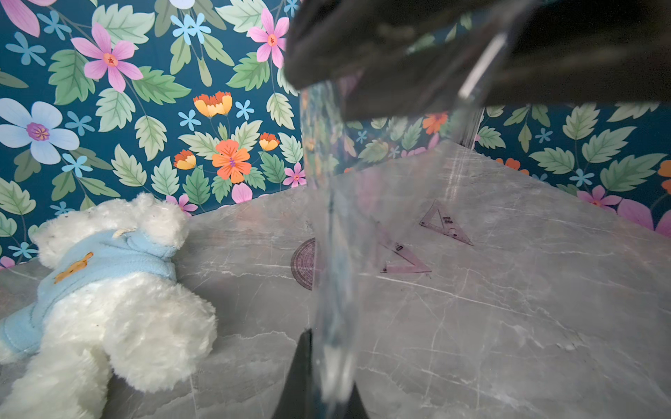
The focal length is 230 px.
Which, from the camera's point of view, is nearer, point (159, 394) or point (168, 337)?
point (168, 337)

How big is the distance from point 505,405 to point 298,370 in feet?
0.796

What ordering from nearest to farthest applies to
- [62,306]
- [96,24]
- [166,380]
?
[166,380]
[62,306]
[96,24]

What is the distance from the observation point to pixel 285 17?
0.387 meters

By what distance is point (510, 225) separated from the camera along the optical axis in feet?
1.231

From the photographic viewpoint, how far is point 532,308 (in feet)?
0.882

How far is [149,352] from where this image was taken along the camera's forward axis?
0.567 ft

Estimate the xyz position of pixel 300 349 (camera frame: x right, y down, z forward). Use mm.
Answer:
(-9, 46, 82)

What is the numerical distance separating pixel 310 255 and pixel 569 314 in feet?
1.032

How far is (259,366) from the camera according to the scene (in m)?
0.244

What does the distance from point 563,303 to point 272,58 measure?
526 mm

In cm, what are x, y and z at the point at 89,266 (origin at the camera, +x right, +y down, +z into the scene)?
(-24.1, 5.3, 24.0)

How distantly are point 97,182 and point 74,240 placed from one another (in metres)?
0.191

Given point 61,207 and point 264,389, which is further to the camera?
point 61,207

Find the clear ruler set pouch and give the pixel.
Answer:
(333,254)

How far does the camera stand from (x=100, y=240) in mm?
267

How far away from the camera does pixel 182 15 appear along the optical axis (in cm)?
34.2

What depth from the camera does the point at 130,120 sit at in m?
0.380
